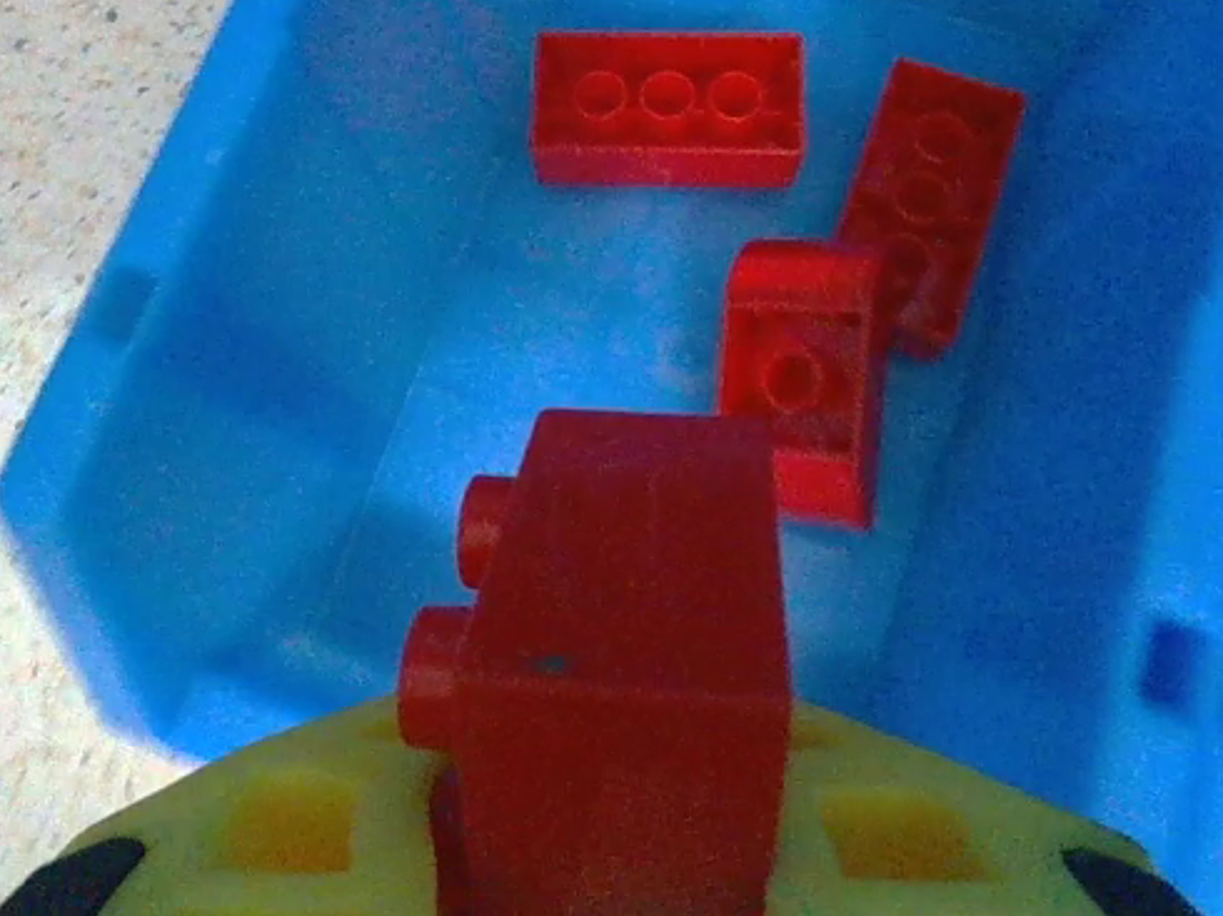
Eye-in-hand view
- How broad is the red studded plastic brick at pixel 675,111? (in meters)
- 0.035 m
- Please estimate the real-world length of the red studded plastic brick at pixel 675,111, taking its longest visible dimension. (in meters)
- 0.064 m
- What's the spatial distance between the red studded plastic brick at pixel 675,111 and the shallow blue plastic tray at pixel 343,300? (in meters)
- 0.096 m
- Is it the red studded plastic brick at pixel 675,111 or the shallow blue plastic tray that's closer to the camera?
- The shallow blue plastic tray
